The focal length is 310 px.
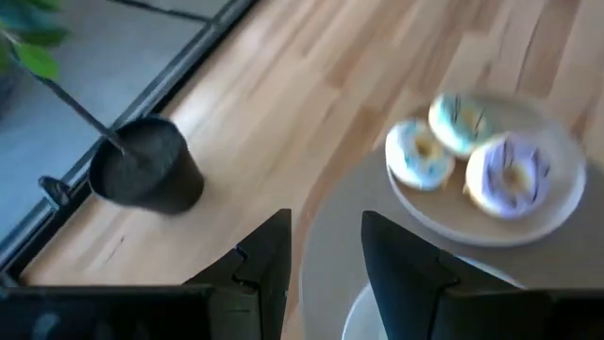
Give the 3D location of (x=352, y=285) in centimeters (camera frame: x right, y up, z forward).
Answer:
(5.3, -12.3, 33.2)

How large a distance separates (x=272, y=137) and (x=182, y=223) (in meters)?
0.174

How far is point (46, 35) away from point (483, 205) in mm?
420

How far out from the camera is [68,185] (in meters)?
0.481

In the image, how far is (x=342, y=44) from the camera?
20.80 inches

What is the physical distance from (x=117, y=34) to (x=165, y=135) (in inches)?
95.91

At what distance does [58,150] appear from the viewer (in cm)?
175.5

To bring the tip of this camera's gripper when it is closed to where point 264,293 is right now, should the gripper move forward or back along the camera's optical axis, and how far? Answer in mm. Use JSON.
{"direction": "back", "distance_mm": 48}

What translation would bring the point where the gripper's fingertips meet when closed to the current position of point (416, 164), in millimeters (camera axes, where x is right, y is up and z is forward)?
(113, 28, 224)

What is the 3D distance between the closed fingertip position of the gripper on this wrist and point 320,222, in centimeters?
26.9

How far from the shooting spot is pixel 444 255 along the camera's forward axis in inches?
2.86

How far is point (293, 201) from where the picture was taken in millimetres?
397

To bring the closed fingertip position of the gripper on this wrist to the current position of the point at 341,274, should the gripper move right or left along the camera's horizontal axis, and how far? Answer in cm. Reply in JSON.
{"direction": "right", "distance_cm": 3.1}

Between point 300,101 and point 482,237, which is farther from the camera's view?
point 300,101

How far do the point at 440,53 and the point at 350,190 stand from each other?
27.4 cm

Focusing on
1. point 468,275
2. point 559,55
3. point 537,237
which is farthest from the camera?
point 559,55

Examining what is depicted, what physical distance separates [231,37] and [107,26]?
237.6cm

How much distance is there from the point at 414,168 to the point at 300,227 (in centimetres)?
15.1

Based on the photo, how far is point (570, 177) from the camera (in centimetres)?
32.2

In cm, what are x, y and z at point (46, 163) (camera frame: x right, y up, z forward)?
(-146.6, 5.0, 172.3)

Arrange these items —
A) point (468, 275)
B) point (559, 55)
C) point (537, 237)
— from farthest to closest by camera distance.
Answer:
point (559, 55) > point (537, 237) > point (468, 275)

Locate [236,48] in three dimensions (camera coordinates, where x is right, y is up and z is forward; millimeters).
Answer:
(-129, 236, 580)

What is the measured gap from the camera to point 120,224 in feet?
1.419

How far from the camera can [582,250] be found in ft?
1.002

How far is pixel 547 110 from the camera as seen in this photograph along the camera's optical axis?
0.392 metres
